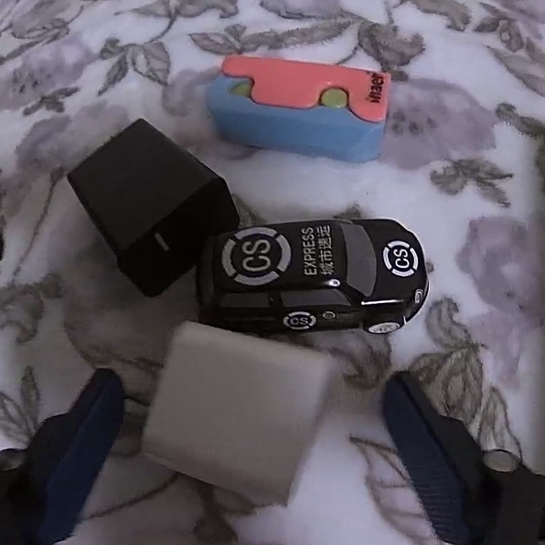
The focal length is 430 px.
If you rotated the image a full 360 degrees, which side of the white charger would the black toy car be on, left or right?
[1] left [2] right
[2]
Suppose the robot spins its wrist half a turn around the camera's viewing axis. Would the black toy car then appear left or right of the white charger?
[1] left [2] right
[1]
